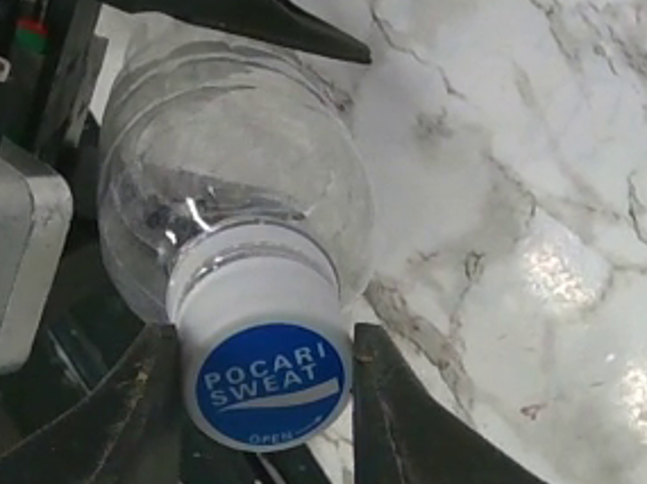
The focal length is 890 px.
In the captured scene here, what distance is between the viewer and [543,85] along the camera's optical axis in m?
0.355

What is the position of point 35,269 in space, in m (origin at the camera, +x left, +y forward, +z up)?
(0.052, 0.159, -0.005)

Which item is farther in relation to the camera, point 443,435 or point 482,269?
point 482,269

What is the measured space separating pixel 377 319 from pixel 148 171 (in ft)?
0.775

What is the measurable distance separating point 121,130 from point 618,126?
0.729ft

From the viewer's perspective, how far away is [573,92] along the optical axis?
13.81 inches

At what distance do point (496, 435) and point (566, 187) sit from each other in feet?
0.383

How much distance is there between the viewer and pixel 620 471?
382 mm

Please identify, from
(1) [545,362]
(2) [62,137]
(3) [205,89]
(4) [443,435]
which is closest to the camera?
(4) [443,435]

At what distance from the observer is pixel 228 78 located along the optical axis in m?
0.192

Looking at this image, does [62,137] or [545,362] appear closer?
[62,137]

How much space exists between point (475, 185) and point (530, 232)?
0.030 metres

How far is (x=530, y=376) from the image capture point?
38.7cm

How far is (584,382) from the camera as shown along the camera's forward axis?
379mm

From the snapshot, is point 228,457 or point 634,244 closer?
point 634,244

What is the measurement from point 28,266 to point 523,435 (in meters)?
0.288

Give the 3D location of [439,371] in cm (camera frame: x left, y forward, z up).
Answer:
(-5.2, 40.4, -5.8)

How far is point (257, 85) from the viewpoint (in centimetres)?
19.0

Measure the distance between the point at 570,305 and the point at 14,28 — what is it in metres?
0.259

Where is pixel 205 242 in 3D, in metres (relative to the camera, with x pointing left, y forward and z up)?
(0.021, 0.159, 0.000)

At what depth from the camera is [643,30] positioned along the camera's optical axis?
336 millimetres

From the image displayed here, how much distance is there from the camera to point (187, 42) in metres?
0.206

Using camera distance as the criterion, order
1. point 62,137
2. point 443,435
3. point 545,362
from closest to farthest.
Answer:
point 443,435 < point 62,137 < point 545,362
